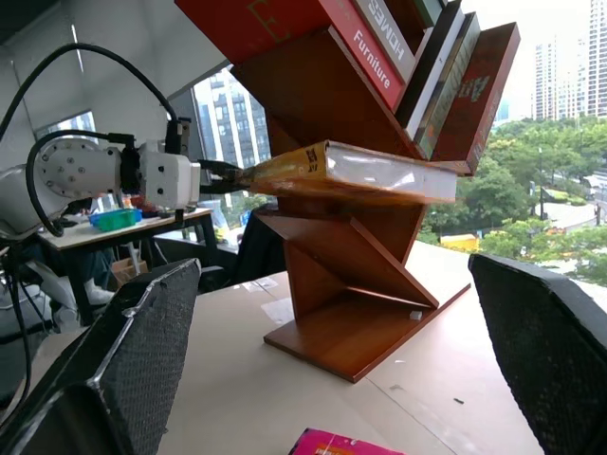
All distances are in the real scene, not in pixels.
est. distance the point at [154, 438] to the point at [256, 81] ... 38.1 cm.
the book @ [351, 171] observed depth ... 28.3 cm.
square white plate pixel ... No square white plate visible.
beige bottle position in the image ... Not in view.
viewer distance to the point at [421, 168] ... 34.1 cm.
